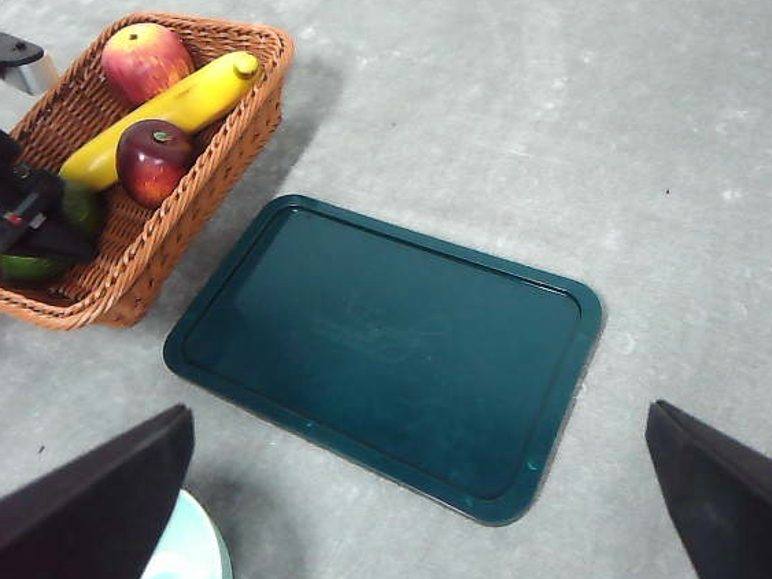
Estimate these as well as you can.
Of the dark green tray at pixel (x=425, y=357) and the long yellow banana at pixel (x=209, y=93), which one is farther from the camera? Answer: the long yellow banana
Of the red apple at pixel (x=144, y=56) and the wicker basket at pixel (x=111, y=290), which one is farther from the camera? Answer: the red apple
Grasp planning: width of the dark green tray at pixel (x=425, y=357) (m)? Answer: roughly 0.161 meters
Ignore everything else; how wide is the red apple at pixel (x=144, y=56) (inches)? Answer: roughly 2.7 inches
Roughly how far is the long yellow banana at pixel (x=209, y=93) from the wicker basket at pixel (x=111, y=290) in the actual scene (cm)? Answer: roughly 17.7 centimeters
